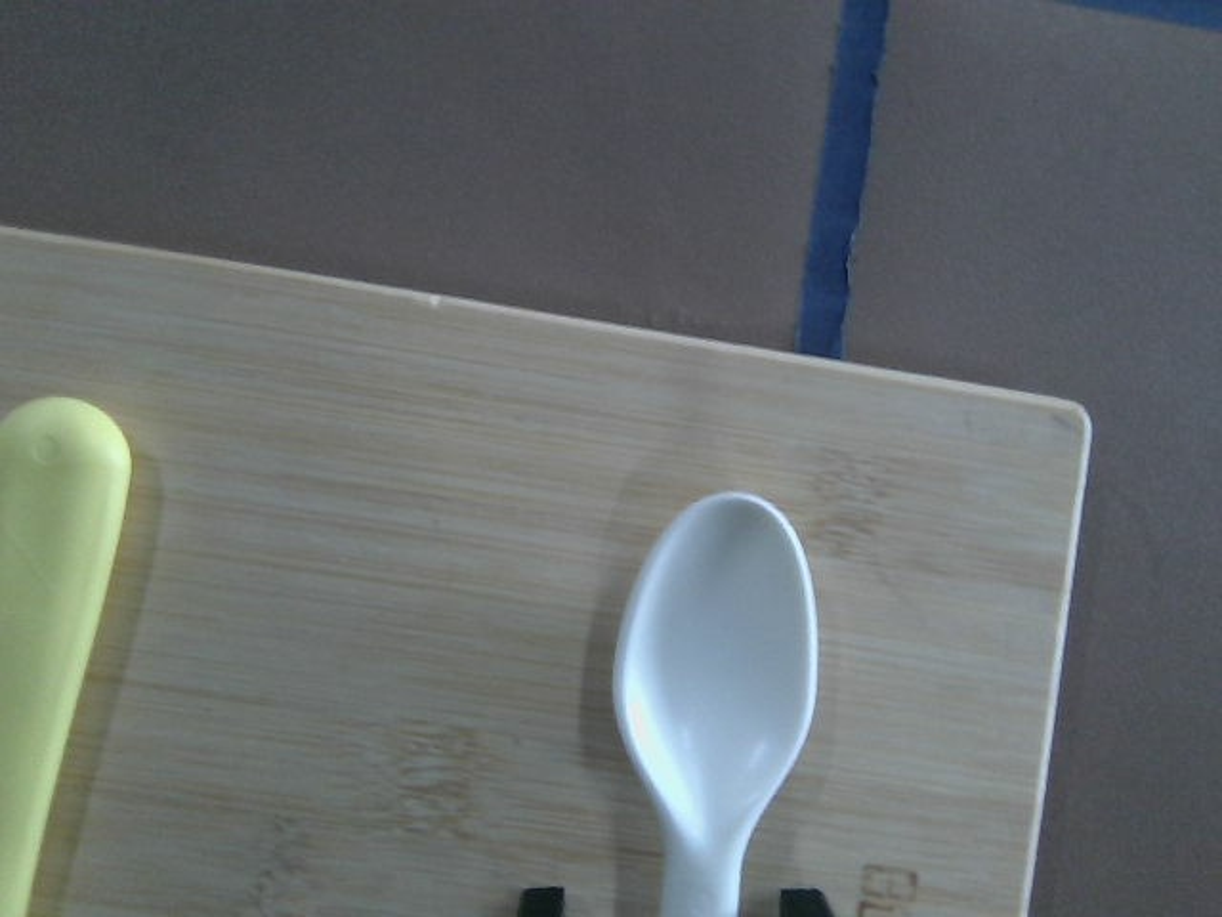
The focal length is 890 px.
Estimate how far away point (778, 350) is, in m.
0.172
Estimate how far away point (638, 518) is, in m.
0.156
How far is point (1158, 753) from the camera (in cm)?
17.2
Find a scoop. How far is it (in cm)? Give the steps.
Location: (718, 635)
Edge pixels: (615, 704), (814, 704)
Span in the image = 814 - 615 = 199 px
True span ≈ 3.3 cm
Depth = focal length * true span / span in the image = 890 * 3.3 / 199 = 14.8 cm
